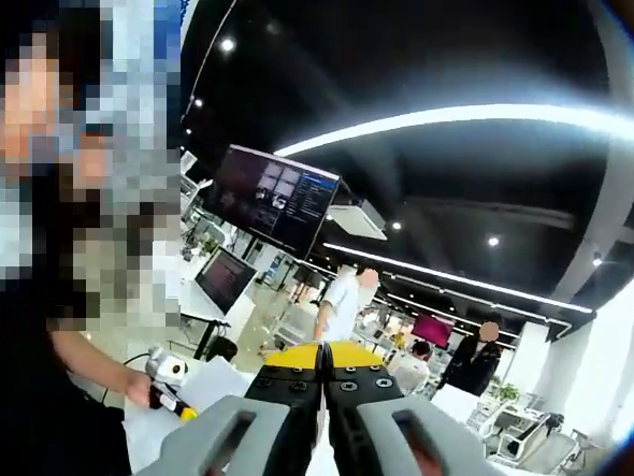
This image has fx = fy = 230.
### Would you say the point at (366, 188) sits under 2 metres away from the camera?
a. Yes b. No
b.

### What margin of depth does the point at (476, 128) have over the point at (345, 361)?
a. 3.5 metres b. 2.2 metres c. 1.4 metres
c.

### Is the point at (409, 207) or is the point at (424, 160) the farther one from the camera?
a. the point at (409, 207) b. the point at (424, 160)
a.

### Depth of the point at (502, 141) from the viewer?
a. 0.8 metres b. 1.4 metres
b.

